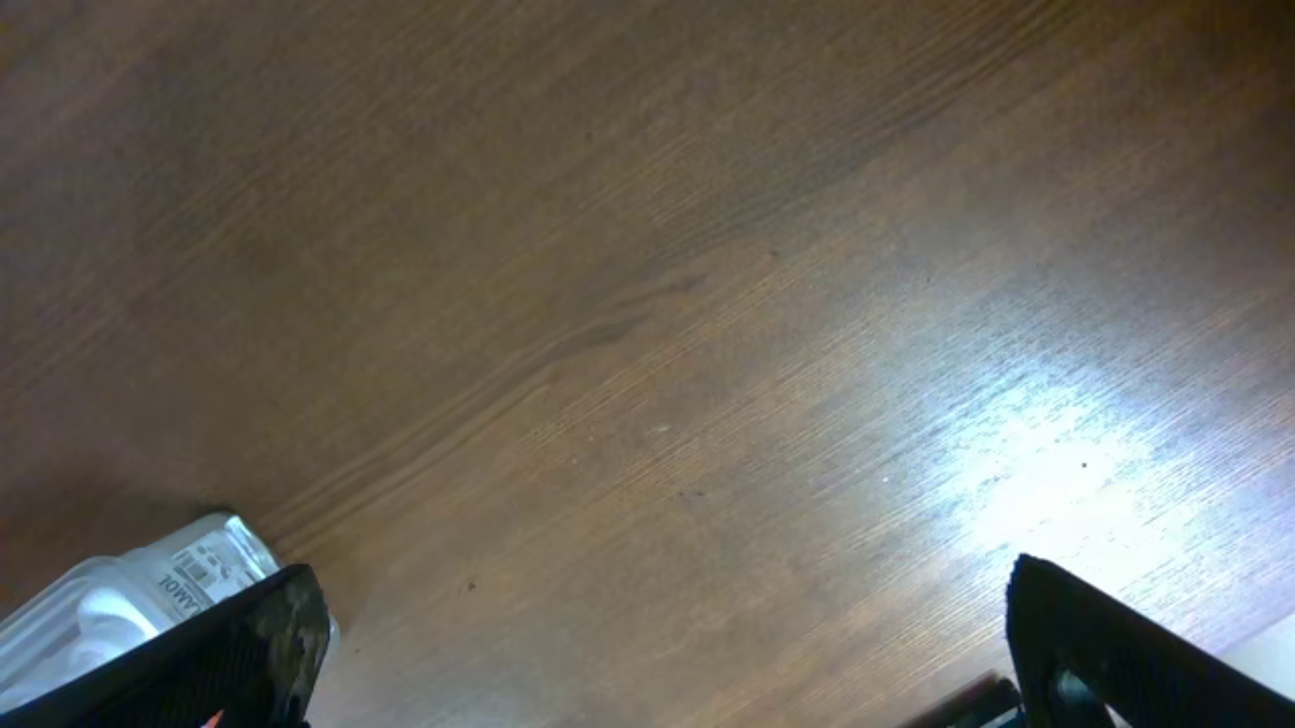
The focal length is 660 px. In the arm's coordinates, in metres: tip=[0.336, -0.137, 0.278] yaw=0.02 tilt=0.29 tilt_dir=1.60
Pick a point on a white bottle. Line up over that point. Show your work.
White bottle: pixel (124, 597)
Where the gripper would land: (646, 351)
Gap right in the image ≈ -0.241 m
Gap up in the image ≈ -0.105 m
Image right, in the arm's axes = (cos(yaw), sin(yaw)) = (cos(0.02), sin(0.02)) = (1.000, 0.020)
Image up, in the arm's axes = (-sin(yaw), cos(yaw)) = (-0.020, 1.000)
Move = gap right × image right + gap up × image up = -0.241 × (1.000, 0.020) + (-0.105) × (-0.020, 1.000) = (-0.239, -0.110) m
Goal = tip + move = (0.336, -0.137) + (-0.239, -0.110) = (0.097, -0.247) m
Distance to move = √((-0.239)² + (-0.110)²) = 0.263 m
Already lined up (within 0.02 m)? 0.263 ≥ 0.02, so no
